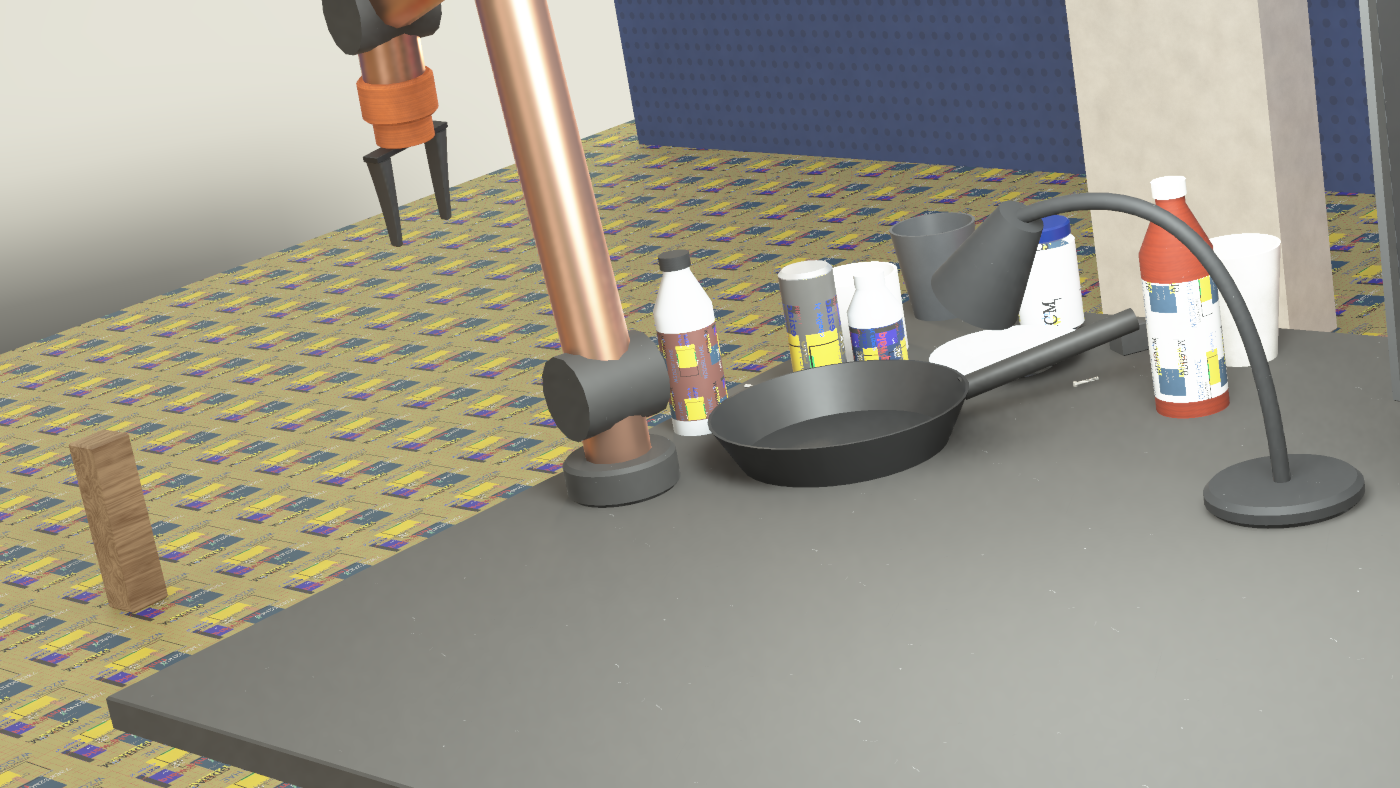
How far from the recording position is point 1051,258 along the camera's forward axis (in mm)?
2491

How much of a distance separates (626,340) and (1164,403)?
1.580 feet

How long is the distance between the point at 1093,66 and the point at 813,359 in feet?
9.279

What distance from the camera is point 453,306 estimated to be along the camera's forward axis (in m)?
6.456

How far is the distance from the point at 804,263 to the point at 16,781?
7.024 ft

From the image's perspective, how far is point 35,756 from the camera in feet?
13.518

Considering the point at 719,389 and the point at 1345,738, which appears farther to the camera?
the point at 719,389

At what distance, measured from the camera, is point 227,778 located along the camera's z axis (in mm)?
3914

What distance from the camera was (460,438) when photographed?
5.381 metres

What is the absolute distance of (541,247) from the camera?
2227 millimetres

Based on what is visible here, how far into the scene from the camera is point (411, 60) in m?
2.399

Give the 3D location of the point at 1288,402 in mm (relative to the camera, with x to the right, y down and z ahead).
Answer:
(520, 7, 2226)

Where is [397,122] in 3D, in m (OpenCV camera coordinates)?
(-0.289, -0.259, 2.407)

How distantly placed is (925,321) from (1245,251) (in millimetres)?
395

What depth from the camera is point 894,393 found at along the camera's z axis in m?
2.375

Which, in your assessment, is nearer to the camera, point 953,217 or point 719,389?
point 719,389

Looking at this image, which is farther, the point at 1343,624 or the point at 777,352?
the point at 777,352
